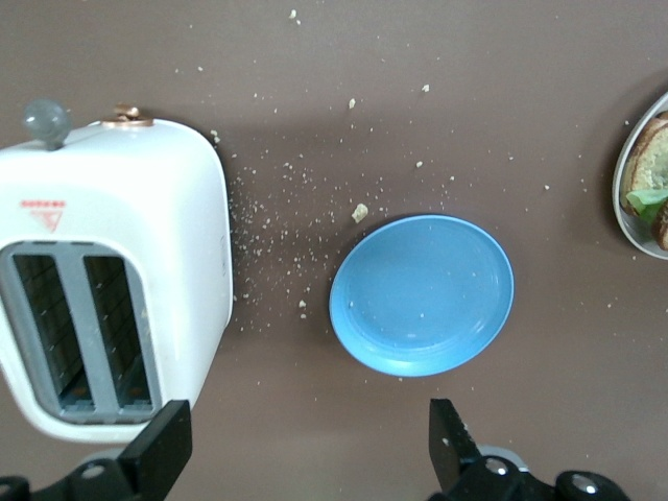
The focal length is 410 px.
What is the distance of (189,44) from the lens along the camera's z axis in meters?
0.341

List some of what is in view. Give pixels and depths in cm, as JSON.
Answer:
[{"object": "toaster", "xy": [104, 271], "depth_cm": 27.1}, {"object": "empty blue plate", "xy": [422, 294], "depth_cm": 45.0}]

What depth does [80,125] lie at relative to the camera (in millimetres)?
362

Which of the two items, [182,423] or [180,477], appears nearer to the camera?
[182,423]

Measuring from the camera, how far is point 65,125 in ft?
0.748

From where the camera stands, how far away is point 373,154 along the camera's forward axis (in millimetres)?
388

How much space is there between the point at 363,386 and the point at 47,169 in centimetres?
40.4

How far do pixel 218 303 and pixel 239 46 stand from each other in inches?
8.84

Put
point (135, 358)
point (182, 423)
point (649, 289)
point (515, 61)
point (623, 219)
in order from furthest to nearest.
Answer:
point (649, 289)
point (623, 219)
point (515, 61)
point (135, 358)
point (182, 423)

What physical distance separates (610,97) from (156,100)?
1.377 ft

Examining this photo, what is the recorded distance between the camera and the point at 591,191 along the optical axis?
41.7 cm

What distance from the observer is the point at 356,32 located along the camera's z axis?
34.5 centimetres

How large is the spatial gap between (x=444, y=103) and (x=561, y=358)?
1.160ft

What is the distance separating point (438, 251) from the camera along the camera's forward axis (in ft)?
1.400

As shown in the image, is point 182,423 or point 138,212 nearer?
point 182,423

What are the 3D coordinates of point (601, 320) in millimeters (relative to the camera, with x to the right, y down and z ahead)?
(319, 80, 486)

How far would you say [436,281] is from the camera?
444 millimetres

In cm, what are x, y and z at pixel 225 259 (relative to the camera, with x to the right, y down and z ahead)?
(-10.8, 0.4, 38.8)
